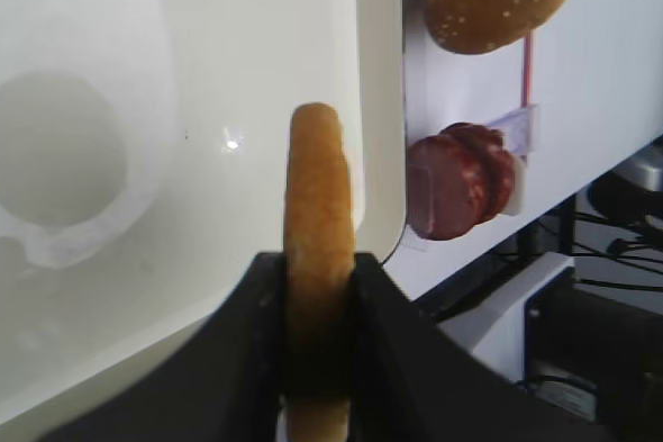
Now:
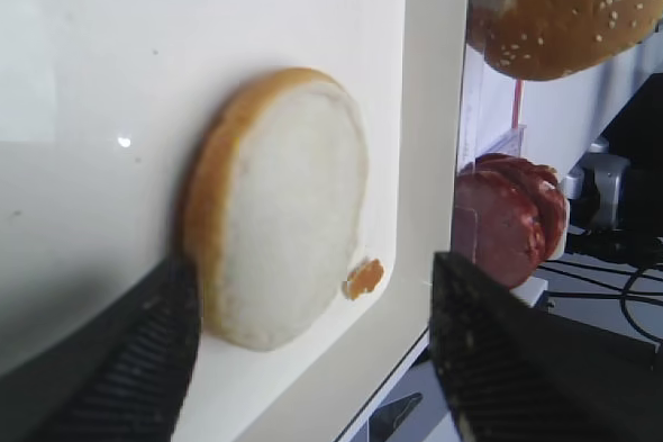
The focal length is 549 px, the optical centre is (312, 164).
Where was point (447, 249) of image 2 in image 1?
[403, 201]
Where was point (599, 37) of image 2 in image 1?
[507, 13]
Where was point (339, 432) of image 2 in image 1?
hidden
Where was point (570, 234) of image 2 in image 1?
[662, 232]
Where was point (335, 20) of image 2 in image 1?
[273, 9]
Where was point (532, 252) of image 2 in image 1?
[472, 202]
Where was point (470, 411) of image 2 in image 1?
on the gripper
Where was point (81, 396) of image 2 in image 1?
on the gripper
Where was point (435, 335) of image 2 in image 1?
on the gripper
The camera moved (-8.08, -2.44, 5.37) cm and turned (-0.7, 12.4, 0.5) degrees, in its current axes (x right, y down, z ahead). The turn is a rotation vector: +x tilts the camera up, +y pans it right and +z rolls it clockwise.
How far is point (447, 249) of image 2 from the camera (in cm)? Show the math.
Same point in image 1: (403, 201)
Lens distortion: small
Without the rotation = (403, 201) rotated by (0.7, -12.4, -0.5) degrees = (284, 194)
Parallax in x = 284 − 447 = -163 px
Pixels from centre = 284 − 312 = -28 px
Depth = (focal length × move right − pixels from centre × move ahead) / parallax = (549 × (-8.08) − (-28) × 5.37) / (-163) = (-4435.92 − (-150.36)) / (-163) = -4285.56 / (-163) = 26.3 cm
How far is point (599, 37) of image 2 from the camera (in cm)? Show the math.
Same point in image 1: (507, 13)
Lens distortion: small
Without the rotation = (507, 13) rotated by (0.7, -12.4, -0.5) degrees = (380, 12)
Parallax in x = 380 − 599 = -219 px
Pixels from centre = 380 − 312 = 68 px
Depth = (focal length × move right − pixels from centre × move ahead) / parallax = (549 × (-8.08) − 68 × 5.37) / (-219) = (-4435.92 − 365.16) / (-219) = -4801.08 / (-219) = 21.9 cm
